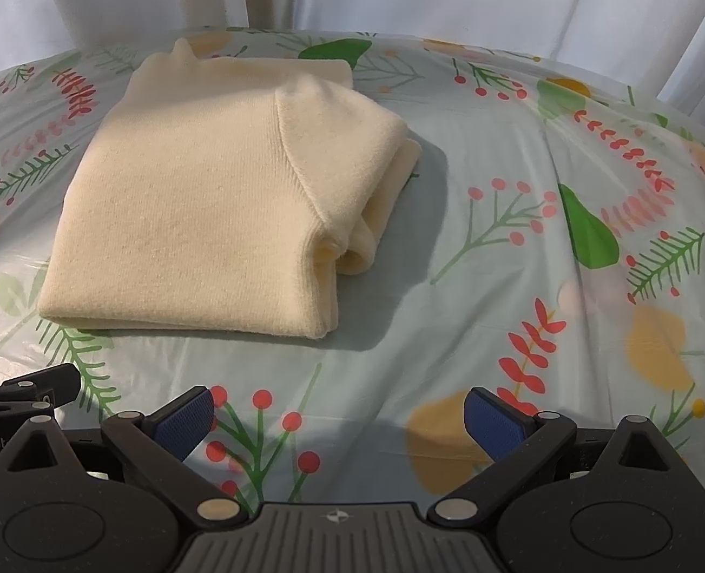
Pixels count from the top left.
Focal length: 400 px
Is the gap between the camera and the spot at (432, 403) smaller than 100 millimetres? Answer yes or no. no
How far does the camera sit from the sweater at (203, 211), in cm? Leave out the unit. 22.0
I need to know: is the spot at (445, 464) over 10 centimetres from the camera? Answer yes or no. yes
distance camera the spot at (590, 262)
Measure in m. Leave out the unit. 0.265
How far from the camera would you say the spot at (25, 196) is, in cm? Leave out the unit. 27.1
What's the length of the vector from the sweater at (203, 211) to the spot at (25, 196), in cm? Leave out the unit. 21.9
